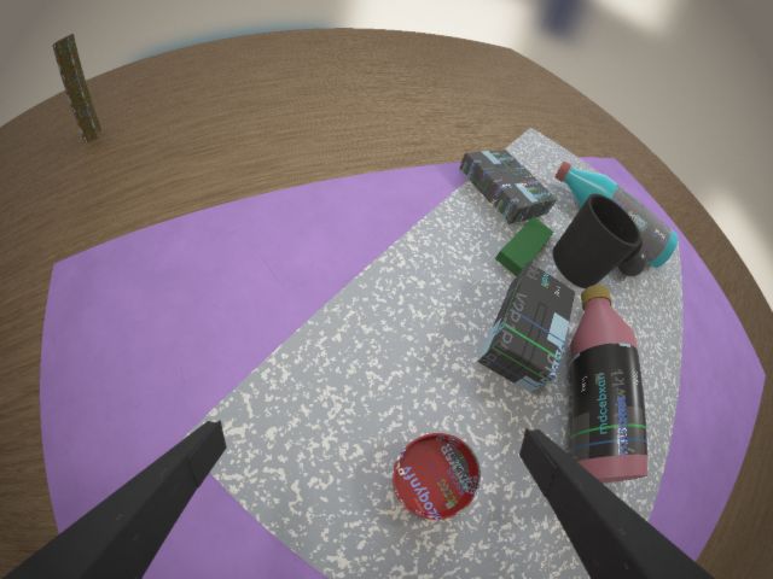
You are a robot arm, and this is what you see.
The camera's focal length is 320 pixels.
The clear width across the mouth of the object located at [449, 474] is 2.2 in.
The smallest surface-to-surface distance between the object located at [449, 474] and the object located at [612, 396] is 2.9 in.
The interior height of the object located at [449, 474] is 0.5 in.
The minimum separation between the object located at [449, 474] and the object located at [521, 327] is 2.6 in.
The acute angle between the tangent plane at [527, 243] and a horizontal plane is 0°.
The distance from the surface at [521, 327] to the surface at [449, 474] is 4.6 in.
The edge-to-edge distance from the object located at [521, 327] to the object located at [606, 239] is 2.1 in.
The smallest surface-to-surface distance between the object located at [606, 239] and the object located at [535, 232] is 0.4 in.
